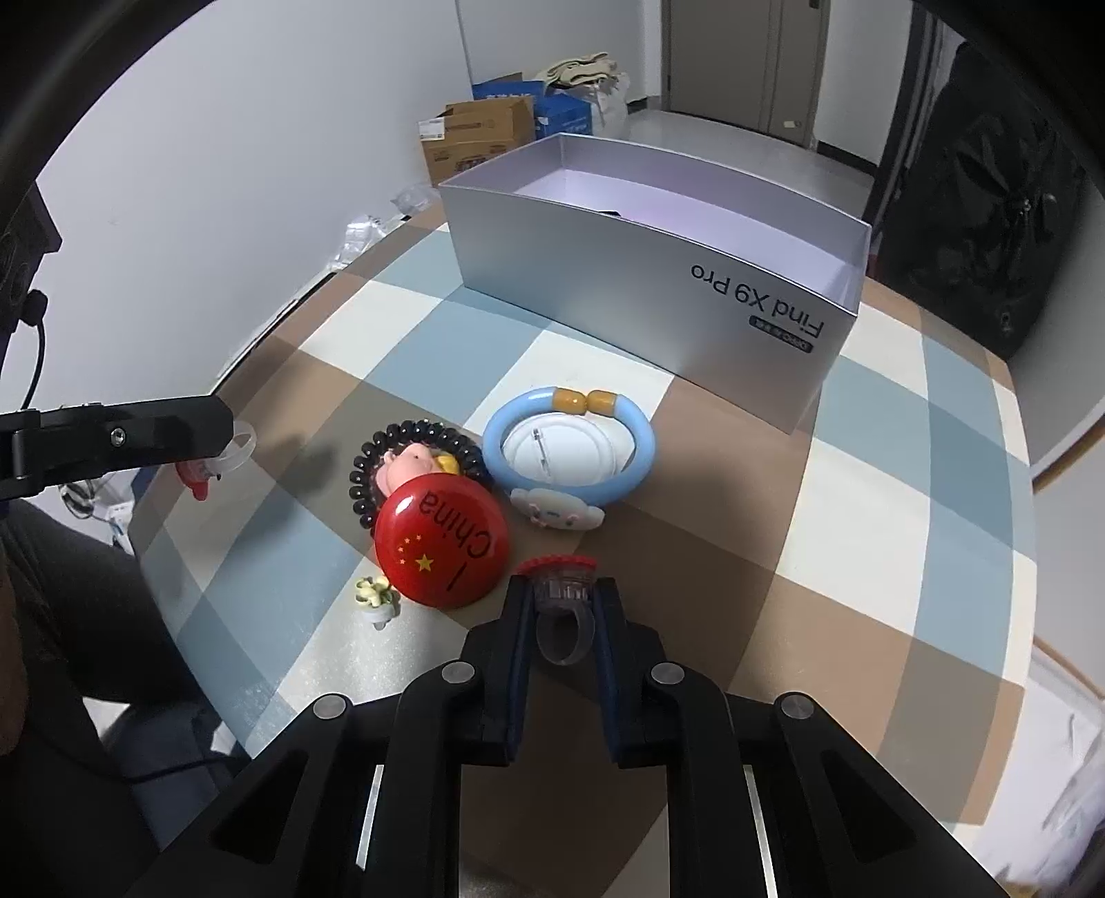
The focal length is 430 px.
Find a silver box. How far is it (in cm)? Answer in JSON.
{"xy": [723, 275], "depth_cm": 11.9}
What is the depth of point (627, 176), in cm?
19.4
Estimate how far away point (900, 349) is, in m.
0.174
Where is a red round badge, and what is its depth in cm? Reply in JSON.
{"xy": [443, 547], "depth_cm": 12.4}
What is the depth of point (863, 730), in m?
0.095
